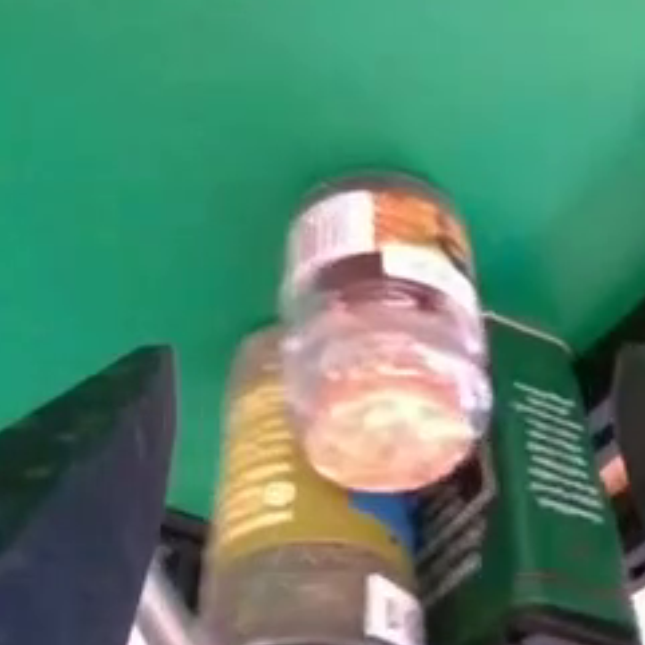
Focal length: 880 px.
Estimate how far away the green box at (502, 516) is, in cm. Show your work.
Actual size ~ 3.8 cm
Opposite edges: (423, 521), (610, 510)
Apparent size = sqrt((610 - 423)**2 + (521 - 510)**2) = 187 px
Distance = focal length * actual size / apparent size = 880 * 3.8 / 187 = 17.9 cm
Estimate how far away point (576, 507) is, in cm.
17.6
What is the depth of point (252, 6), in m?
0.169
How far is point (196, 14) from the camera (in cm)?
17.1
